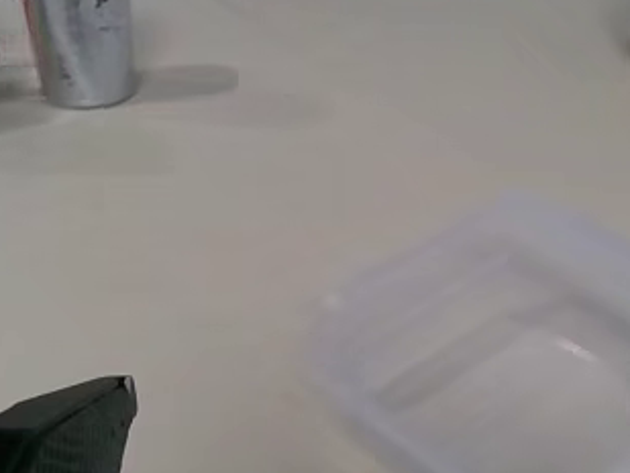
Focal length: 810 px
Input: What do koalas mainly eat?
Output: Koalas mainly eat eucalyptus leaves.
Input: For the log: distance between the box at (529, 370) and the spot at pixel (176, 104)?
Output: Approximately 26.4 cm.
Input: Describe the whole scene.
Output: A pale, plain surface holds a clear, empty-looking container at the lower right and a silvery cylindrical object at the upper left. A dark gripper finger pokes in at the lower left corner. The image is somewhat blurry, and soft shadows fall across the surface.
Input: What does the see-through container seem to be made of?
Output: It seems to be made of clear plastic.
Input: How far is the spot at pixel (551, 345) from me, looking through this camera?
Output: 28.4 cm.
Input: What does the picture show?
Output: It shows a wrist-camera view of a light surface with a clear container, a silver can-like object and part of a dark gripper.
Input: Which is the more faraway one, the spot at pixel (427, 461) or the box at (529, 370)?
Output: That's the box at (529, 370).
Input: Looking at this photo, what's the depth of the spot at pixel (575, 388)?
Output: Maybe 26.5 cm.
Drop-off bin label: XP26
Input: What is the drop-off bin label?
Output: The drop-off bin label is XP26.
